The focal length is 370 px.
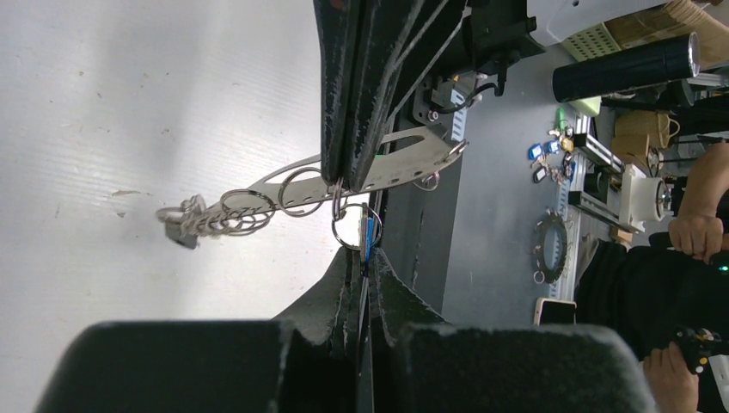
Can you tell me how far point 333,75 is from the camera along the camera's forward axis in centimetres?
10.3

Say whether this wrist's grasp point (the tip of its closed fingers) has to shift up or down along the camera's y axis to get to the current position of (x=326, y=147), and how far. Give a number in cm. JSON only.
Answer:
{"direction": "up", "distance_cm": 3.8}

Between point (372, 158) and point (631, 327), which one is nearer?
point (372, 158)

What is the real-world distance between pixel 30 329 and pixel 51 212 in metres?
0.08

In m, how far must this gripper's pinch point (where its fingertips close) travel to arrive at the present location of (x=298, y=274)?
0.23

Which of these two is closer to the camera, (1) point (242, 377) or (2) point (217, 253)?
(1) point (242, 377)

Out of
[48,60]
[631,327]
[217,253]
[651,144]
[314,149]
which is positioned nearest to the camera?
[48,60]

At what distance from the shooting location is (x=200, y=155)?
30.9cm

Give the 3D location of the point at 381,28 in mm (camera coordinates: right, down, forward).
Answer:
(3, -46, 94)

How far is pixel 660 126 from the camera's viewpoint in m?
3.31

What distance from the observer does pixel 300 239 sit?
14.56 inches

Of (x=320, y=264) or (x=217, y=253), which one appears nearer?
(x=217, y=253)

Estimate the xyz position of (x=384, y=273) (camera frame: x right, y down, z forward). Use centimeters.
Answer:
(0.5, 1.9, 11.2)

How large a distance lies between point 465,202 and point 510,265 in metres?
0.17

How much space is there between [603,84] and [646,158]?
10.864 ft

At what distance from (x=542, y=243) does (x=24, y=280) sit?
2.335 ft

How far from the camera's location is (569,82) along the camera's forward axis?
707 millimetres

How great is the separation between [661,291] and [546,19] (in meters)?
0.81

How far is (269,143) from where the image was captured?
0.35 metres

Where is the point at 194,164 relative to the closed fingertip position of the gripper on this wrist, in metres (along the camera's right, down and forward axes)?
(-0.142, -0.056, 0.157)

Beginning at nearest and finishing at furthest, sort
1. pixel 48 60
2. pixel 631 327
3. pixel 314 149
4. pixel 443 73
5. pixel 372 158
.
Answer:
pixel 372 158, pixel 48 60, pixel 314 149, pixel 443 73, pixel 631 327

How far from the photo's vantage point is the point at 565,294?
76.5cm

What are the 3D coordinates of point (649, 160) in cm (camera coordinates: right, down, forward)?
(254.4, -44.8, 334.7)

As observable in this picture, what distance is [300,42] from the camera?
36.7 cm

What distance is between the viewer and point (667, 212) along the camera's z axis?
935 millimetres

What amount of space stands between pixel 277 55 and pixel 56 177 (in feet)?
0.67

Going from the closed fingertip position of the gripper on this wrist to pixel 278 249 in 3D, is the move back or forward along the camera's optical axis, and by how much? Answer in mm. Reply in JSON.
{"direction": "forward", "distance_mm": 205}
